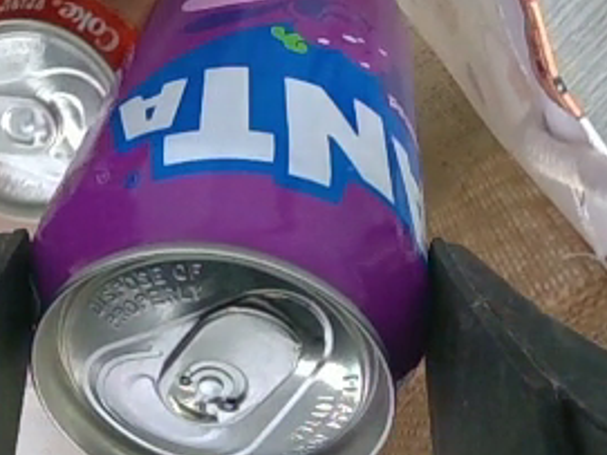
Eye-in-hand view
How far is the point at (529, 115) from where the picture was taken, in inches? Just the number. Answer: 8.2
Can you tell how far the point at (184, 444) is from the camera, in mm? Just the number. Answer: 142
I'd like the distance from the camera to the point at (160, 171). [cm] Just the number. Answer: 12.8
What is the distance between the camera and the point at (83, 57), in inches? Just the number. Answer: 8.3
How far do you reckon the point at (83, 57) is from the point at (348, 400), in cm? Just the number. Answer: 11.8
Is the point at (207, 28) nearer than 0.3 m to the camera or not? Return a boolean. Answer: True
